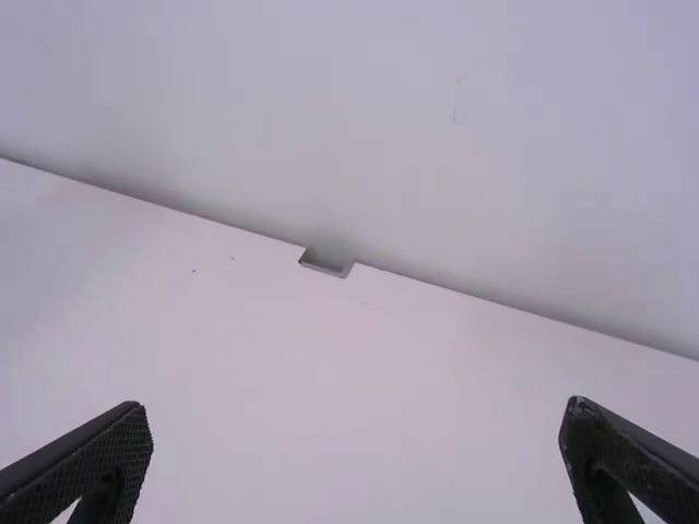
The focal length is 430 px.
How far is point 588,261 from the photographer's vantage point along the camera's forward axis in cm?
44.2

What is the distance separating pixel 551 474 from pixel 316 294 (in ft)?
0.956

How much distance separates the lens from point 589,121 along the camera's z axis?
1.170 feet

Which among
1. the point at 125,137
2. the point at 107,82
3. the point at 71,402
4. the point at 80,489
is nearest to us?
the point at 80,489

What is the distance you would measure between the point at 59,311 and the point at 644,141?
599 mm

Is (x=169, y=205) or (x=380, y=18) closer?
(x=380, y=18)

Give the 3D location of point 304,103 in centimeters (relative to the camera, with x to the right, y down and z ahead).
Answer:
(-4.9, -17.1, 44.6)

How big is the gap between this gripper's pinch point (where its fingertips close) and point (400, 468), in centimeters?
30.4

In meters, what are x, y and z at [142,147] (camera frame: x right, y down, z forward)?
(-0.285, -0.163, 0.582)

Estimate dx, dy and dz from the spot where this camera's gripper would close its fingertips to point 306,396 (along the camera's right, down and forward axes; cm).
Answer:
(-4.3, 8.9, 31.3)

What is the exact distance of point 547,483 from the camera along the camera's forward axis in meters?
0.358

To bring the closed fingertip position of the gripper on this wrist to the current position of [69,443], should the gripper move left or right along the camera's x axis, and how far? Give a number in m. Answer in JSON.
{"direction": "left", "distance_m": 0.048}

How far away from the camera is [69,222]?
577 millimetres

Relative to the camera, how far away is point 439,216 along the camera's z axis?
475 millimetres

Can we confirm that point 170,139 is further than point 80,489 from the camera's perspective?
Yes

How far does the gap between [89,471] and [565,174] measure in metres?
0.419

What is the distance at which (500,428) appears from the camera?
15.39 inches

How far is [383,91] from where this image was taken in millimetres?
406

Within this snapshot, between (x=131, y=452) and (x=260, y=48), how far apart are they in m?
0.425

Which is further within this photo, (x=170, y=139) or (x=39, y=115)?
(x=39, y=115)

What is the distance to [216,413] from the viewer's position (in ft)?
1.290

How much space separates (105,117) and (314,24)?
0.347m

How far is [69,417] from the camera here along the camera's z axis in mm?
386

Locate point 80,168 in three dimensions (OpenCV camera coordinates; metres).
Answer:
(-0.424, -0.154, 0.665)

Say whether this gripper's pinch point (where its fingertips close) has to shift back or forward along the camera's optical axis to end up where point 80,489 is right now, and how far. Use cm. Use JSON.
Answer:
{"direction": "back", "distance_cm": 2.2}

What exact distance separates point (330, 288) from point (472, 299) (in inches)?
6.58

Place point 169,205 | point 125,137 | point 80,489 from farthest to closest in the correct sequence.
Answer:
1. point 169,205
2. point 125,137
3. point 80,489
